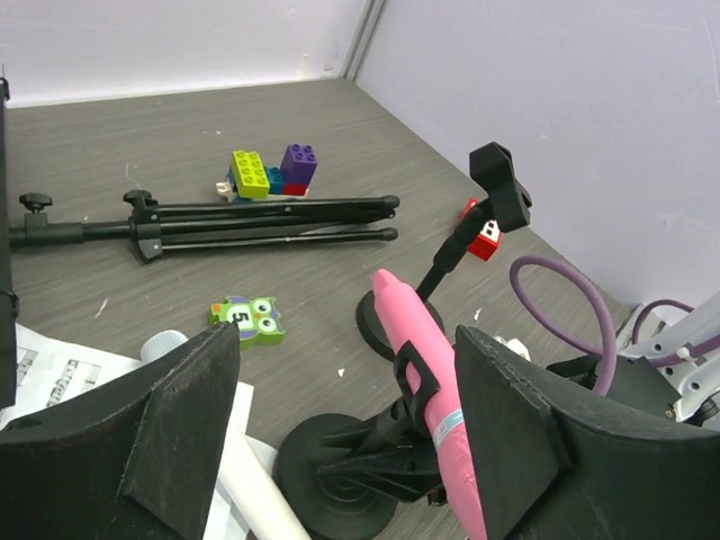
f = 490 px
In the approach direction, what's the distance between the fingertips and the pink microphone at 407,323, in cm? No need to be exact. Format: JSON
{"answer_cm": 9}
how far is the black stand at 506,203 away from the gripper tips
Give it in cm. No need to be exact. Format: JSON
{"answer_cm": 32}
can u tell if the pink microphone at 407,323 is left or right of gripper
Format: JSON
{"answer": "right"}
